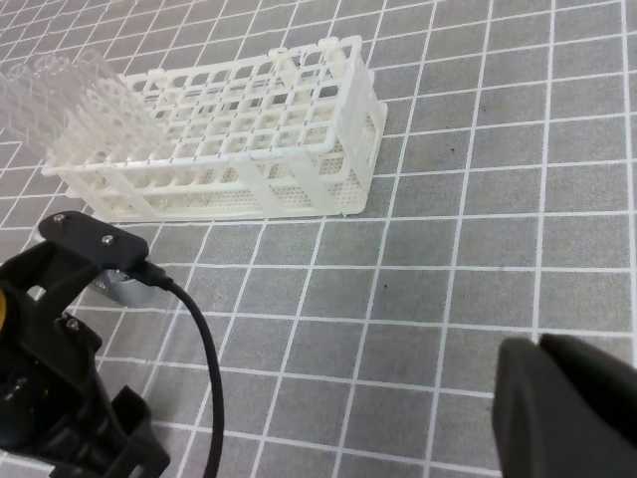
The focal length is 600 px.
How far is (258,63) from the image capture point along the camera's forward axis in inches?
17.12

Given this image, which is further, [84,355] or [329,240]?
[329,240]

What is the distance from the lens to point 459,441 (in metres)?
0.301

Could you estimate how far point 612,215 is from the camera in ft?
1.113

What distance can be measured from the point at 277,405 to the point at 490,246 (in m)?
0.155

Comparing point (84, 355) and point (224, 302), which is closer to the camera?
point (84, 355)

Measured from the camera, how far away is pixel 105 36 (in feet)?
2.266

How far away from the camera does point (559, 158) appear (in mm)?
373

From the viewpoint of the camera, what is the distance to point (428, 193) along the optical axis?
0.395 metres

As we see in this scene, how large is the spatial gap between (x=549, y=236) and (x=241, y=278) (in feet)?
0.644

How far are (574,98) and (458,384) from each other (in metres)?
0.209

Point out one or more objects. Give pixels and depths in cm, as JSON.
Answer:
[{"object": "holder", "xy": [250, 139], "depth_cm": 39.2}]

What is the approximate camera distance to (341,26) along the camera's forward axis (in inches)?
21.00

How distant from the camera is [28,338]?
0.893 ft

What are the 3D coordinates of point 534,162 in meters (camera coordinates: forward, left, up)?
(0.378, -0.141, 0.058)

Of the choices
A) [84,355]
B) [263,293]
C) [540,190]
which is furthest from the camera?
[263,293]

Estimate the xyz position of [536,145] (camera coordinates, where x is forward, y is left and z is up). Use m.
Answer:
(0.385, -0.145, 0.069)

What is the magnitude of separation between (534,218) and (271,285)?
0.551ft
